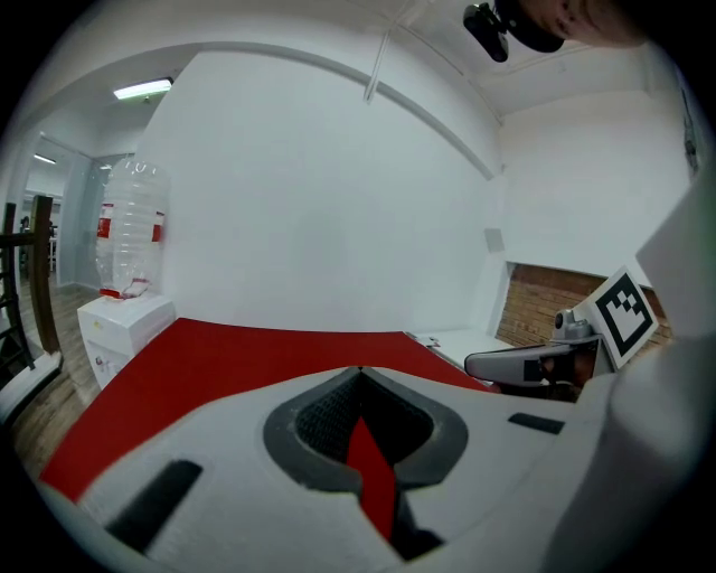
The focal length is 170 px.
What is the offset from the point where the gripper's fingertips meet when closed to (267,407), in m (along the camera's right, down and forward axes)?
(-0.045, -0.004, -0.055)

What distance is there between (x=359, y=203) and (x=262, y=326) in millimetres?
719

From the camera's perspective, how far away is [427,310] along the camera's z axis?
1080 millimetres

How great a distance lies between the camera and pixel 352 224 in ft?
2.500

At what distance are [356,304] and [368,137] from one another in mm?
875

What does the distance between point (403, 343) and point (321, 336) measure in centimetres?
42.7

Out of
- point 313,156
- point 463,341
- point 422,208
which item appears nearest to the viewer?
point 313,156

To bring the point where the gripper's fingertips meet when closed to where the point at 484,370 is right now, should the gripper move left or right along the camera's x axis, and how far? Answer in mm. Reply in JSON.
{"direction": "right", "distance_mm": 117}

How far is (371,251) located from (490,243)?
1214 mm

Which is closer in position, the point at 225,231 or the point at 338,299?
the point at 225,231

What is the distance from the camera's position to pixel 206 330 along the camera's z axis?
516mm

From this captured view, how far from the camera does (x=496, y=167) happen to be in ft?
3.717

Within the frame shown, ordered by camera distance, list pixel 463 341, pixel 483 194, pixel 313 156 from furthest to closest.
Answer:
pixel 483 194 > pixel 463 341 > pixel 313 156

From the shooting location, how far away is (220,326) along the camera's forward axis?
0.584 metres

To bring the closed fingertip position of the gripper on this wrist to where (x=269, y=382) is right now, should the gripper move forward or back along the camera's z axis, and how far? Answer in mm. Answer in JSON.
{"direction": "forward", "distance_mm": 290}

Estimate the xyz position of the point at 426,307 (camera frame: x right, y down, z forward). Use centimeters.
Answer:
(45.2, 14.0, 106.8)

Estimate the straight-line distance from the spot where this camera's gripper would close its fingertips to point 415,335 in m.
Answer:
0.991

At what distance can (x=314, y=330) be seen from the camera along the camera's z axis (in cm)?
78.2

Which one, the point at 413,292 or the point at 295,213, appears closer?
the point at 295,213

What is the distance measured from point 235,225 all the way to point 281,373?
573 millimetres

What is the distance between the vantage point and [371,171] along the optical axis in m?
0.747

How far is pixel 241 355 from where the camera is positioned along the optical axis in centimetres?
46.6

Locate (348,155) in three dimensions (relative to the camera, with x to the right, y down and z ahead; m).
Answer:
(-0.047, -0.622, 0.683)

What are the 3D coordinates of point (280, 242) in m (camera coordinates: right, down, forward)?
(-0.321, -0.181, 0.648)

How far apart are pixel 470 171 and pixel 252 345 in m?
1.785

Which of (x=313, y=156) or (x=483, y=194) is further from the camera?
(x=483, y=194)

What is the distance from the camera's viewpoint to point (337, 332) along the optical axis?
0.825 metres
